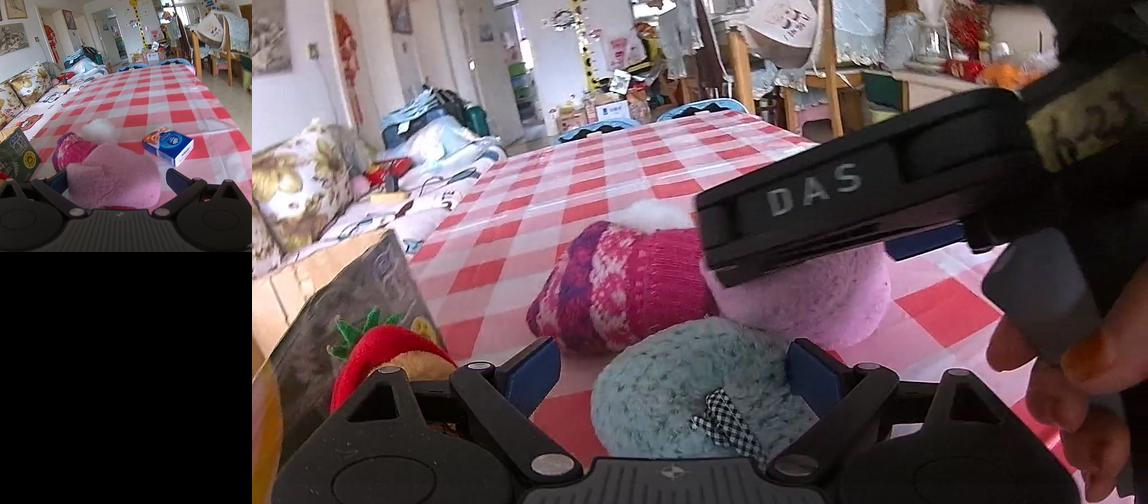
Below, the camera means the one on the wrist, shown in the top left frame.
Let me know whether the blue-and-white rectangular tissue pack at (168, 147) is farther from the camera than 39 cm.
no
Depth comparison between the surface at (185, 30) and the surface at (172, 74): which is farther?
Of the two, the surface at (185, 30) and the surface at (172, 74), the farther is the surface at (185, 30).
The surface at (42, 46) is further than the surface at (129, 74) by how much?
Seen from the camera, the surface at (42, 46) lies further off than the surface at (129, 74) by about 81.5 cm.
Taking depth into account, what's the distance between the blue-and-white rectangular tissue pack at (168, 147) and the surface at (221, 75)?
The Euclidean distance from the blue-and-white rectangular tissue pack at (168, 147) to the surface at (221, 75) measures 206.2 cm.
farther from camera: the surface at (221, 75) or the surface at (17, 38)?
From the camera's viewpoint, the farther of the surface at (221, 75) and the surface at (17, 38) is the surface at (221, 75).
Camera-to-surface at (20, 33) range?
From the viewpoint of this photo, the surface at (20, 33) is 112.3 cm away.
